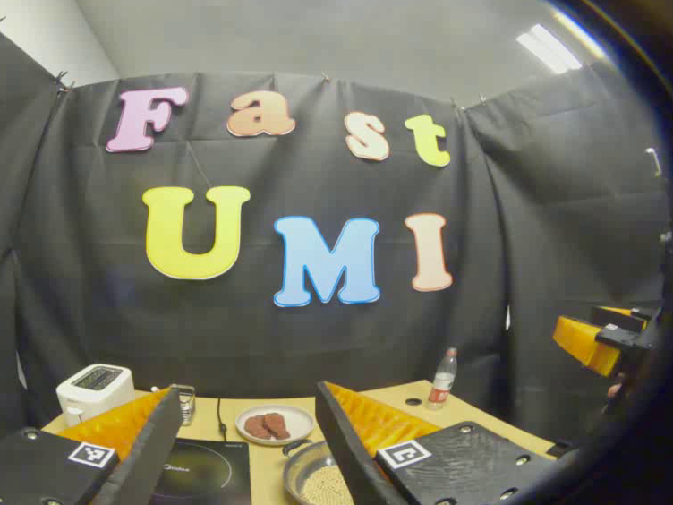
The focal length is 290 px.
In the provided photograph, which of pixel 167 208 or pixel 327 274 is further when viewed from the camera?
pixel 327 274

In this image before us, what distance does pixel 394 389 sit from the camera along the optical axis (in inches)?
37.67

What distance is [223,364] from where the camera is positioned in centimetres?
82.2

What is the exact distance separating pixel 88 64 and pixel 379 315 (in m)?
2.524

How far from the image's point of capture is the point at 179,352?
773mm

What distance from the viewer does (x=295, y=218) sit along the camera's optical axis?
3.035 feet

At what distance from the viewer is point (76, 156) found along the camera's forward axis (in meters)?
0.656

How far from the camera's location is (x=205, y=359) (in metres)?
0.802

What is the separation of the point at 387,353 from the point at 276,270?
1.793ft

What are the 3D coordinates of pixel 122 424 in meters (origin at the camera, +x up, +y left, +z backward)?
(-0.088, 0.083, -0.075)

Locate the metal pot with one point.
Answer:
(317,481)

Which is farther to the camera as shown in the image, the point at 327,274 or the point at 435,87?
the point at 435,87

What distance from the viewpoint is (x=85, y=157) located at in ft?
2.202

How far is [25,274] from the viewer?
535mm

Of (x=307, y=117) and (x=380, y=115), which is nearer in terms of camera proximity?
(x=307, y=117)

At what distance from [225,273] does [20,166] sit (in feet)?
3.046

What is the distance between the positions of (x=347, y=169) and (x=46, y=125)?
4.085ft

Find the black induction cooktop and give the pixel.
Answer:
[205, 492]

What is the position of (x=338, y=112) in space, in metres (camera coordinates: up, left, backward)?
(0.614, -0.046, -1.007)
